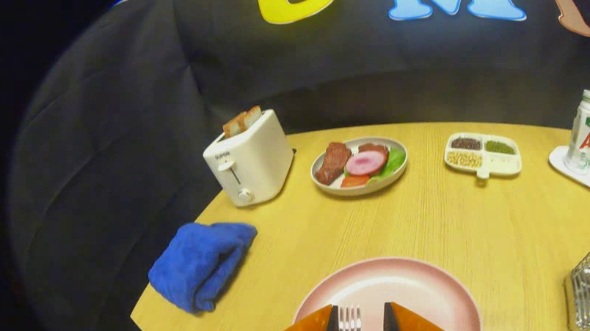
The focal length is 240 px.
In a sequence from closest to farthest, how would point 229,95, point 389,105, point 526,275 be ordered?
point 526,275 < point 389,105 < point 229,95

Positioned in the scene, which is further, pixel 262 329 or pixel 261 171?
pixel 261 171

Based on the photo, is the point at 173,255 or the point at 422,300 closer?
the point at 422,300

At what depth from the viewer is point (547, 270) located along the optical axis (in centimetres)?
13.2

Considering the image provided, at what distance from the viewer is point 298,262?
31.4 centimetres

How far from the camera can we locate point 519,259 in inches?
6.63

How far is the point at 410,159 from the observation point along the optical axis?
0.46 metres

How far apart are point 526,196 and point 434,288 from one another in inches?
9.99

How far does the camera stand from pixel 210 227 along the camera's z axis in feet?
1.27

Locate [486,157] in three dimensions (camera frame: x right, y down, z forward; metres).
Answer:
(0.357, -0.039, 0.355)

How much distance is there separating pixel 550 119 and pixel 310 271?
764mm

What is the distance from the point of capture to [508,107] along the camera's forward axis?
1.465ft

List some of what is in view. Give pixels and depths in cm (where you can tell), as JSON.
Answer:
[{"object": "coaster", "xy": [578, 169]}, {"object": "white toaster", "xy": [249, 157], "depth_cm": 44.4}, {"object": "bottle", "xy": [583, 132]}, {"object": "pink plate", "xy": [391, 291], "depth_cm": 20.7}, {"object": "blue cloth", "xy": [200, 263], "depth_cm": 30.3}, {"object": "round wooden table", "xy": [472, 232], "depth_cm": 24.0}]

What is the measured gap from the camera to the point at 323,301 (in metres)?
0.23

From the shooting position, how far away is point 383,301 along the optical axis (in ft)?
0.66

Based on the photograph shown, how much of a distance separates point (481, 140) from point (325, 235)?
0.42m

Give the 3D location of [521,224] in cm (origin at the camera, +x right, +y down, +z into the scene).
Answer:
(30.3, 7.7, 21.0)

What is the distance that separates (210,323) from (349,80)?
0.71 metres
